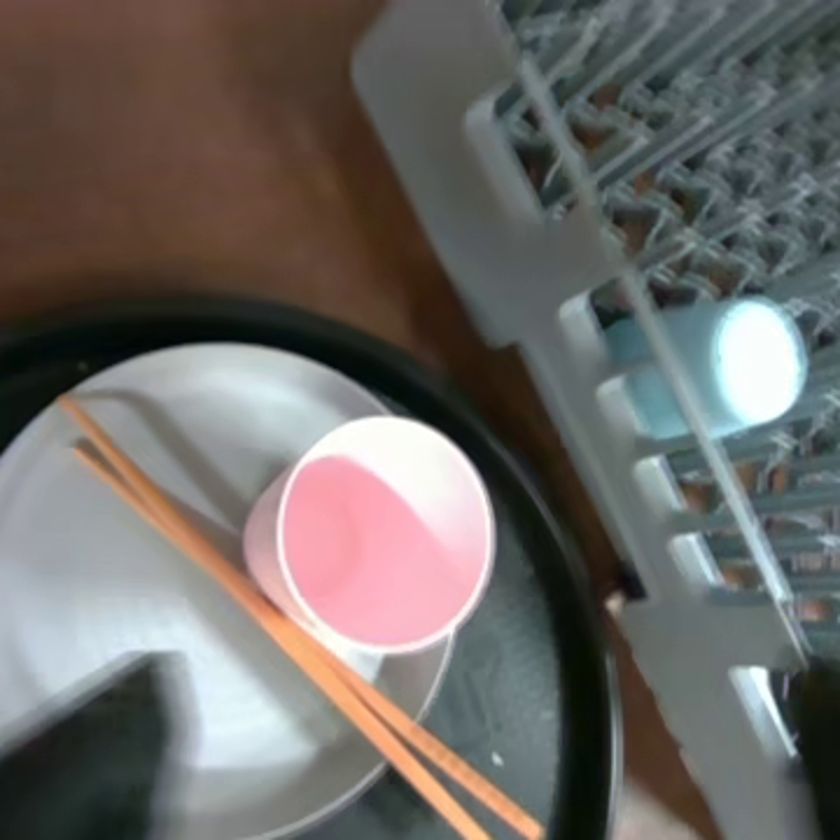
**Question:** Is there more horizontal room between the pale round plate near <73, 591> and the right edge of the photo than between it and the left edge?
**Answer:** yes

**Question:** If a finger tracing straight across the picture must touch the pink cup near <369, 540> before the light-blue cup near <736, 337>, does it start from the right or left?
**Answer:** left

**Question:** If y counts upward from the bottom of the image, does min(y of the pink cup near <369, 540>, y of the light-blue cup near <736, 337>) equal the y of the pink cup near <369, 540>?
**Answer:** yes

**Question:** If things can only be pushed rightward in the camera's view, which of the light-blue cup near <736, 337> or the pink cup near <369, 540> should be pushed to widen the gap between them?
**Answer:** the light-blue cup

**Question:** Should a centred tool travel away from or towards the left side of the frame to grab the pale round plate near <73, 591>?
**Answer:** towards

